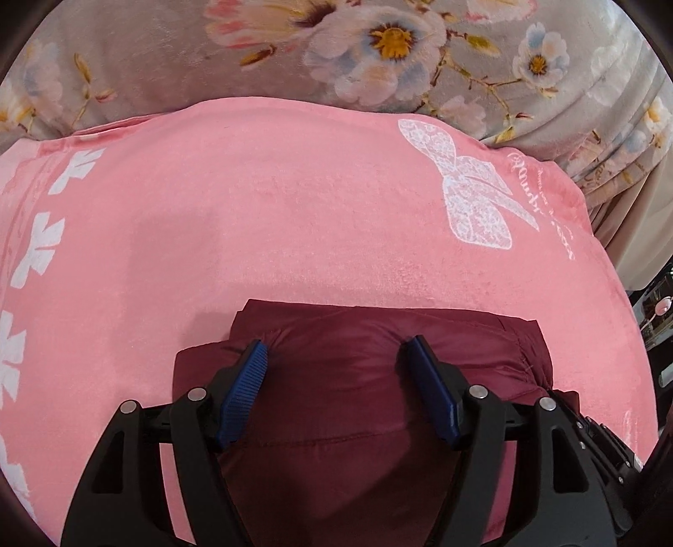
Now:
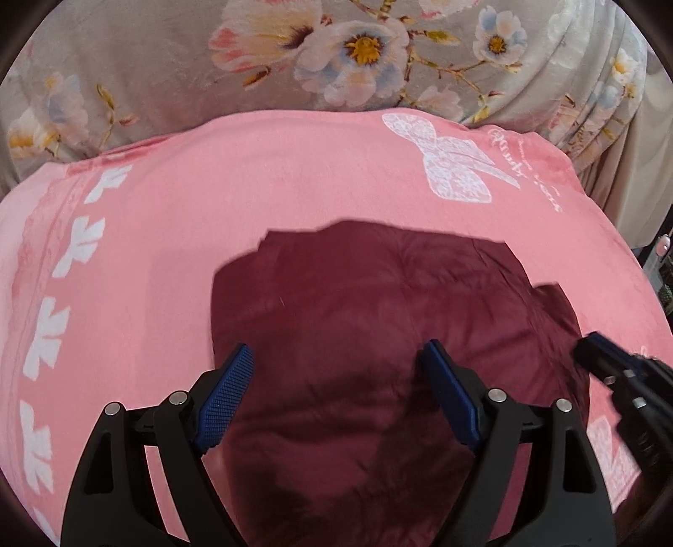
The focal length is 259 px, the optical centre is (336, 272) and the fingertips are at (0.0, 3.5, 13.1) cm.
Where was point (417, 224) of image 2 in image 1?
[431, 277]
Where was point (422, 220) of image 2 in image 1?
[437, 273]
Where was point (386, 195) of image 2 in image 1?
[399, 231]
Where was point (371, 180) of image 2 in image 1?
[383, 208]
